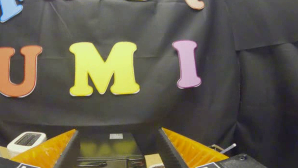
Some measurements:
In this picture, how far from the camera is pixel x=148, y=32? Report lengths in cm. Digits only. 82.2
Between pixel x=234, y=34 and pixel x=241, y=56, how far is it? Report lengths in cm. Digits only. 18.9
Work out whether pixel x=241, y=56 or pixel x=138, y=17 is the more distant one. pixel x=241, y=56
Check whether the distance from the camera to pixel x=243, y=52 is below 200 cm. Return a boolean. true
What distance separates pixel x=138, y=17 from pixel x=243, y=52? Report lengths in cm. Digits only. 75.9
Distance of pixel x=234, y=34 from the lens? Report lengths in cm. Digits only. 96.2
